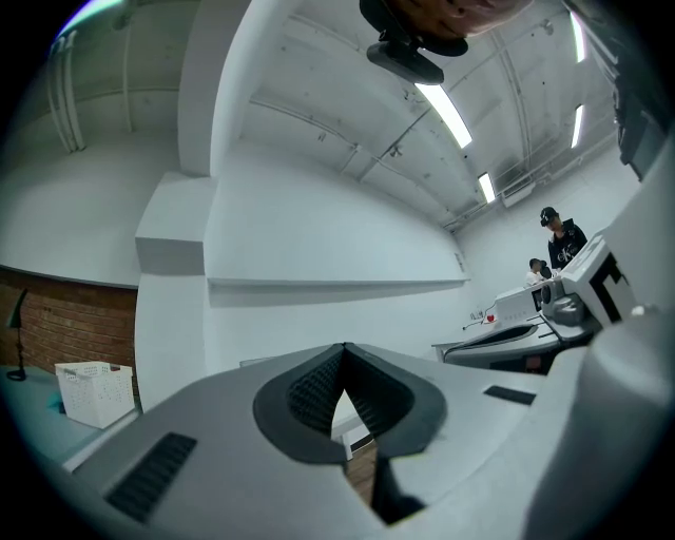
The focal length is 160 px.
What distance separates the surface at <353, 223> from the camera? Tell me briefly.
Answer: The surface at <353, 223> is at a depth of 1.67 meters.
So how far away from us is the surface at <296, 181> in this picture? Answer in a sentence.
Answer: By my estimate, the surface at <296, 181> is 1.46 meters from the camera.
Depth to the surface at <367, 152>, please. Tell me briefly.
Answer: The surface at <367, 152> sits 1.75 meters from the camera.
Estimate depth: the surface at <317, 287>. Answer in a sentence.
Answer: From the viewpoint of this photo, the surface at <317, 287> is 1.32 meters away.
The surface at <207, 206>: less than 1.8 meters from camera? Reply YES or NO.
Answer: YES.
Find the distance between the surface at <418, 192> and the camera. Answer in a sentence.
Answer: The image puts the surface at <418, 192> at a depth of 2.56 meters.
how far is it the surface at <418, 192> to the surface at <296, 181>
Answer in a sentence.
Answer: A string stretched from the surface at <418, 192> to the surface at <296, 181> would measure 2.22 meters.
